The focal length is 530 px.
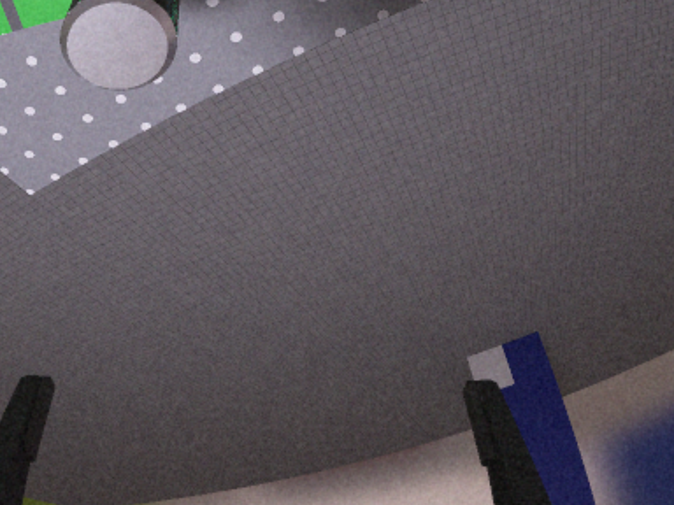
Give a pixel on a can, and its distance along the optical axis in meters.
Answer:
(127,4), 0.186 meters

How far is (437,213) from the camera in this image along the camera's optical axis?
164.9 cm

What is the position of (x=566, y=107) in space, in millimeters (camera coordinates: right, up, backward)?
(658, 402, -1368)

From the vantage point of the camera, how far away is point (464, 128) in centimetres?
136.8

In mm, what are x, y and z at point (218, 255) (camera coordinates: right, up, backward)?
(-367, -9, -1608)

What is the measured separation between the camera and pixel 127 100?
1.227 ft

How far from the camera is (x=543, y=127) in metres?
1.416

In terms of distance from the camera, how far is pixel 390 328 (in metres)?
2.259

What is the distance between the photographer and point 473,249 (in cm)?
186.9

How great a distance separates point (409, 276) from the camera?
1929mm

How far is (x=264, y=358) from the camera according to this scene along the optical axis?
7.465 feet
